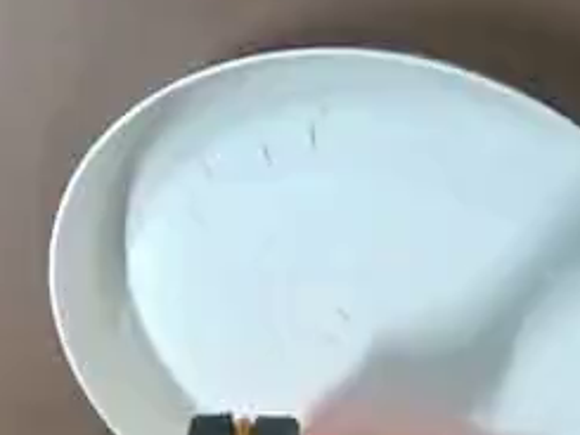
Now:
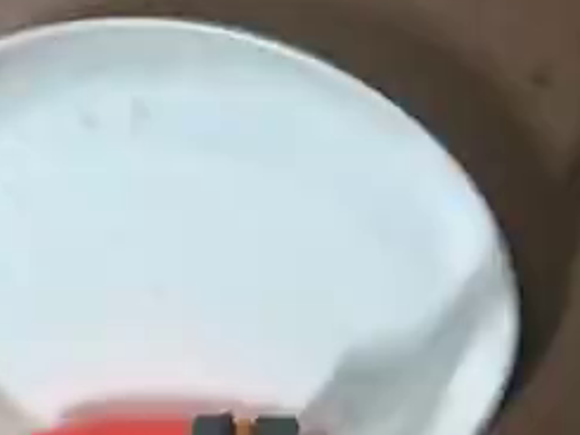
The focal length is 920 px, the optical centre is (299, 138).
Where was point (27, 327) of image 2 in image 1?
[225, 351]
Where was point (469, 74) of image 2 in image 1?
out of view
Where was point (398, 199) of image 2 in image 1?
[574, 209]
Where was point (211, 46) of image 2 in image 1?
[372, 68]
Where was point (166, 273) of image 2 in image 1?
[350, 294]
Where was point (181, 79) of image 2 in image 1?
[347, 103]
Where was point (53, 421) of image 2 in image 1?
out of view
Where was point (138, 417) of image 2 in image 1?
out of view
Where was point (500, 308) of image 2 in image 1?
out of view
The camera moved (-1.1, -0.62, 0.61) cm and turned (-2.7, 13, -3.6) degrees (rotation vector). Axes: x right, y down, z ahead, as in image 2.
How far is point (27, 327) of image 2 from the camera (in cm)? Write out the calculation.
Same point in image 1: (225, 351)
Lens distortion: small
Without the rotation = (225, 351) rotated by (2.7, -13, 3.6) degrees = (-4, 303)
Disparity in x = -4 − 27 = -31 px
Pixels from centre = -4 − 299 = -303 px
Depth = (focal length × move right − pixels from centre × move ahead) / disparity = (920 × (-1.1) − (-303) × 0.61) / (-31) = (-1012 − (-184.83)) / (-31) = -827.17 / (-31) = 26.7 cm
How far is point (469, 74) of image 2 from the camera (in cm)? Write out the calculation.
Same point in image 1: out of view, so can't triangulate
Depth by eye ≈ 22.5 cm
